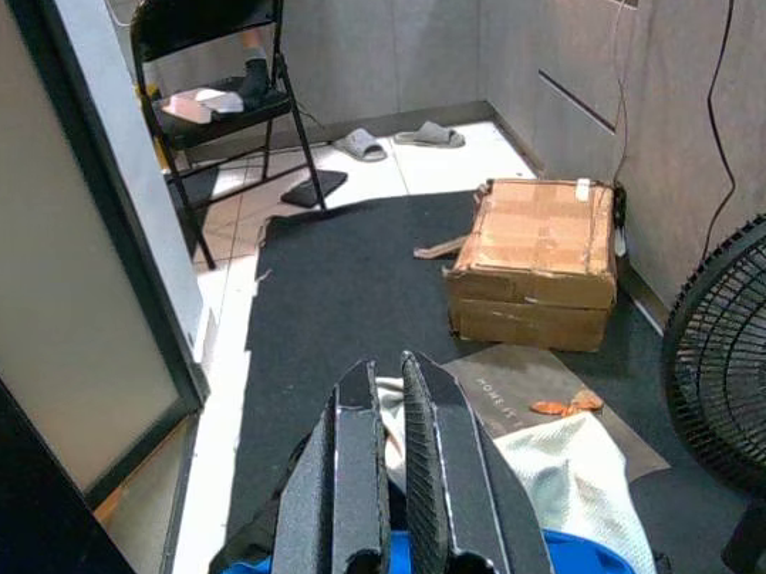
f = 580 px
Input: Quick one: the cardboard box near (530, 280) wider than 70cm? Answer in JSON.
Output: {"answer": false}
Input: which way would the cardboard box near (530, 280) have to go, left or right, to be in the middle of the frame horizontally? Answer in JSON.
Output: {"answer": "left"}
